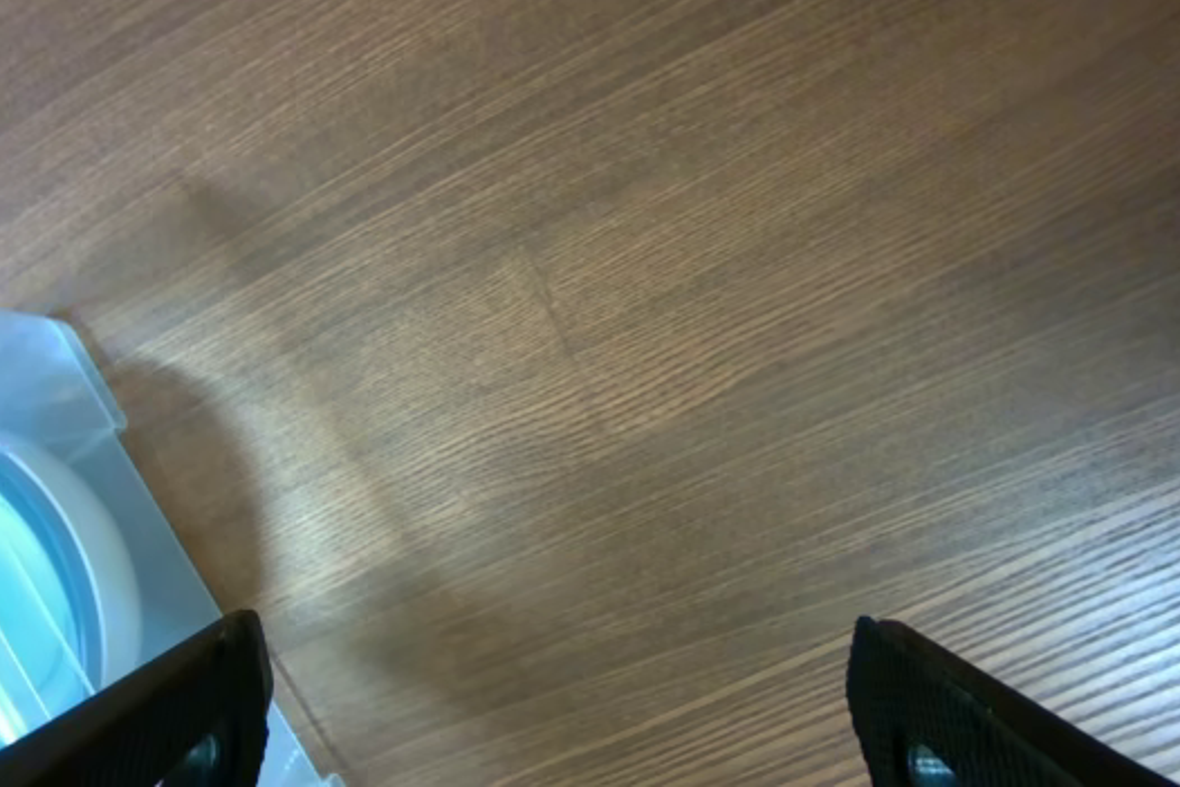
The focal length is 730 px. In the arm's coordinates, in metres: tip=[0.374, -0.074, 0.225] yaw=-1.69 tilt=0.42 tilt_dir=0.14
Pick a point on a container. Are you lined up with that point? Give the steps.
Container: pixel (32, 581)
Going straight down, the gripper lands at: (639, 447)
Gap right in the image ≈ -0.236 m
Gap up in the image ≈ -0.050 m
Image right, in the arm's axes = (cos(yaw), sin(yaw)) = (cos(-1.69), sin(-1.69)) = (-0.119, -0.993)
Image up, in the arm's axes = (-sin(yaw), cos(yaw)) = (0.993, -0.119)
Move = gap right × image right + gap up × image up = -0.236 × (-0.119, -0.993) + (-0.050) × (0.993, -0.119) = (-0.022, 0.240) m
Goal = tip + move = (0.374, -0.074) + (-0.022, 0.240) = (0.352, 0.166) m
Distance to move = √((-0.022)² + 0.240²) = 0.241 m
Lined up (within 0.02 m)? 0.241 ≥ 0.02, so no
